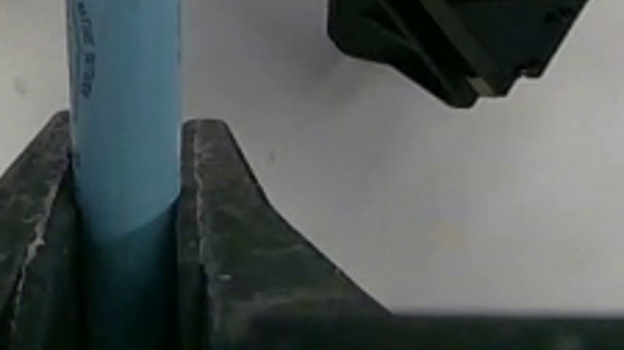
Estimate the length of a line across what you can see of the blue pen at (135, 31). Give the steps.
True size ≈ 1.0 cm
Edge pixels: (71, 33), (179, 30)
Apparent size = sqrt((179 - 71)^2 + (33 - 30)^2) = 108 px
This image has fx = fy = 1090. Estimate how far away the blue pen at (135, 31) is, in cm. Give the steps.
Depth = focal length * true size / apparent size = 1090 * 1.0 / 108 = 10.1 cm
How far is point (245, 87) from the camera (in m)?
0.385
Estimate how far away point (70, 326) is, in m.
0.112
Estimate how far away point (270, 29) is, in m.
0.397
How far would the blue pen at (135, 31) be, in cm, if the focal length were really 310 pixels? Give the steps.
Depth = focal length * true size / apparent size = 310 * 1.0 / 108 = 2.9 cm
